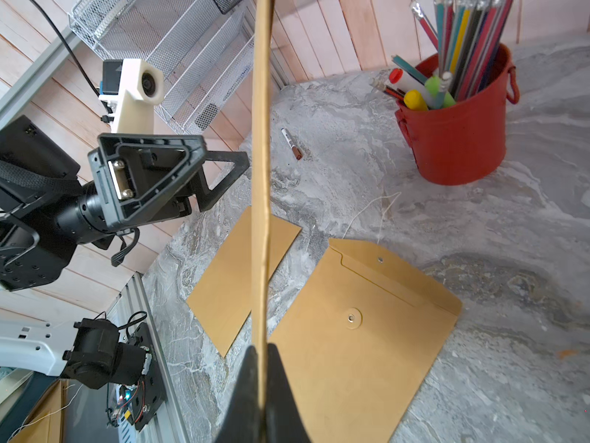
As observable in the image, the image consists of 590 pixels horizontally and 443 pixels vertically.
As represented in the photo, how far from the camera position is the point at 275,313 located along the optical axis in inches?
15.12

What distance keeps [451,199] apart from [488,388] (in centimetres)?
19.0

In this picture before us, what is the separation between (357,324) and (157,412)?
14.71 inches

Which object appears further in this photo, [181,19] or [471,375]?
[181,19]

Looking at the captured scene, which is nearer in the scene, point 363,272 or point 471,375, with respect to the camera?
point 471,375

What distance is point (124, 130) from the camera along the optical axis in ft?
0.656

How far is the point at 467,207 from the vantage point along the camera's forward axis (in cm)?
32.4

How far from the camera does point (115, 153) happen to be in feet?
0.560

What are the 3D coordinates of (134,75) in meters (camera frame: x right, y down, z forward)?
(-0.139, -0.117, 0.195)

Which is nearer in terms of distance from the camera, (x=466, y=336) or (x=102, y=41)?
(x=466, y=336)

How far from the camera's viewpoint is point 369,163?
1.435 ft

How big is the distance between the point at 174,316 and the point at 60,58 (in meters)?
0.563

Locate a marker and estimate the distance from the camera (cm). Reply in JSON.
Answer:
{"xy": [291, 144], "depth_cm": 58.6}

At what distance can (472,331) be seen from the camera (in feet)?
0.860

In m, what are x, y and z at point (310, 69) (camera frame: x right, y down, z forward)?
(0.038, -0.403, 0.709)

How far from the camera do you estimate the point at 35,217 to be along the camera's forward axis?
0.199m

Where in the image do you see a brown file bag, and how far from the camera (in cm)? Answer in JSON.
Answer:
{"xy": [364, 357], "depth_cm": 29.3}

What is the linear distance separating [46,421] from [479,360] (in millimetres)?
838

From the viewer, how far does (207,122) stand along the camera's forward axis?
0.611 meters
